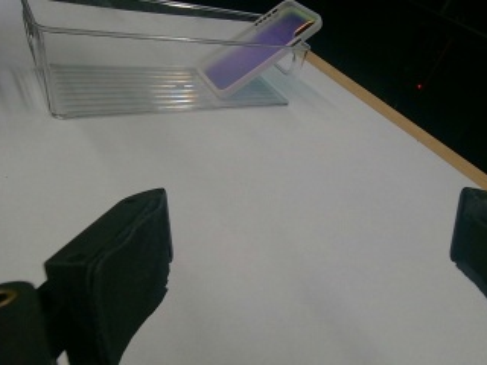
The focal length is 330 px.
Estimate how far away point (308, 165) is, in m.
0.32
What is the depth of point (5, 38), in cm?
33.2
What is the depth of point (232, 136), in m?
0.32
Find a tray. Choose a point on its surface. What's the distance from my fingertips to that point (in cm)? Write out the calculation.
Where the fingertips would meet: at (307, 201), depth ≈ 11.2 cm
Tray: at (142, 84), depth ≈ 34.1 cm
Forward = object depth − fingertip depth = 34.1 − 11.2 = 22.9 cm
Right of the fingertips ≈ -15.2 cm
Down from the fingertips ≈ -10.8 cm
Distance = √(forward² + right² + down²) = √(22.9² + (-15.2)² + (-10.8)²) = 29.5 cm
